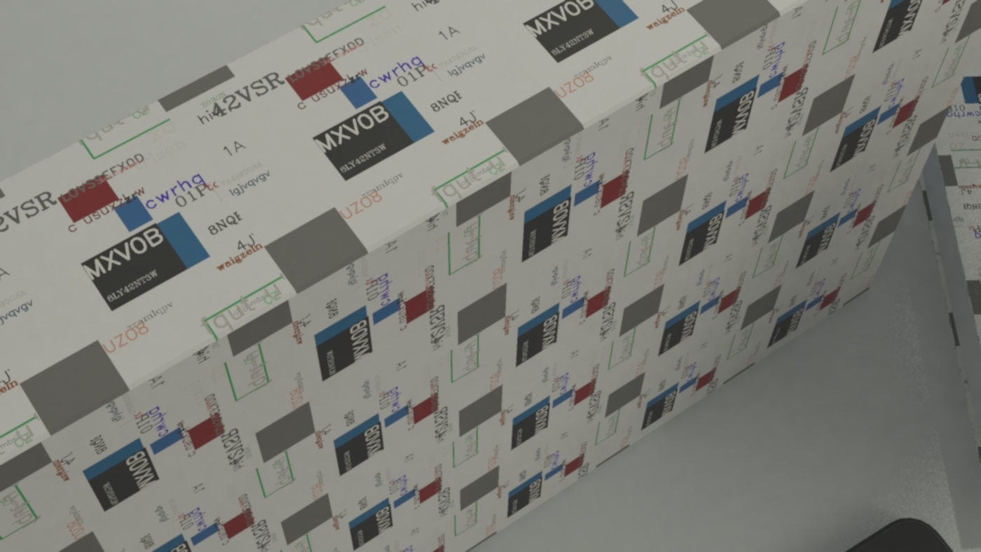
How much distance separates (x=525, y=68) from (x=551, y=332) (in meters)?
0.090

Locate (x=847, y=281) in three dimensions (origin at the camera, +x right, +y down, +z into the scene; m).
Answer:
(0.120, 0.002, 0.529)

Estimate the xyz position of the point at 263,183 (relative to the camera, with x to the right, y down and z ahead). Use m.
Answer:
(-0.046, -0.019, 0.321)

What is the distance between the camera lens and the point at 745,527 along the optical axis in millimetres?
508

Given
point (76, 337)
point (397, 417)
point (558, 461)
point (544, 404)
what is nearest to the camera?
point (76, 337)

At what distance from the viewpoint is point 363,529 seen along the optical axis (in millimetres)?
430

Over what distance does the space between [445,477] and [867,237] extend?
0.540 ft

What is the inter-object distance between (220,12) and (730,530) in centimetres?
27.9

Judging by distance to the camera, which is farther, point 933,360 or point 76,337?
point 933,360

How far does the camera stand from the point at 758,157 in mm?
399

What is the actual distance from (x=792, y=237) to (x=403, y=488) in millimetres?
136

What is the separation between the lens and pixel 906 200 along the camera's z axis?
0.501 meters

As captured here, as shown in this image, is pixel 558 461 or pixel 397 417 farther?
pixel 558 461

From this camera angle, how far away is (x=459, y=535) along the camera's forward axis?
48.4 cm

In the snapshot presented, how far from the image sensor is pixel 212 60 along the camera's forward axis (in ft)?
1.967

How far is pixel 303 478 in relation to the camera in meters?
0.379

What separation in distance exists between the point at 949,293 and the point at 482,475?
0.195 metres

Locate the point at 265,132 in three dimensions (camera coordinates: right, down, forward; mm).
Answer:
(-47, -30, 327)

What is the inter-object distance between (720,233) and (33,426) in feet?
0.657

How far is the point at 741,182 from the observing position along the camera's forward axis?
15.95 inches

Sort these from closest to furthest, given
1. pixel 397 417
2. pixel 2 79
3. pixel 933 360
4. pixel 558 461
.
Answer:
pixel 397 417 → pixel 558 461 → pixel 933 360 → pixel 2 79

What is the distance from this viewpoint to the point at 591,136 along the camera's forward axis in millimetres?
334
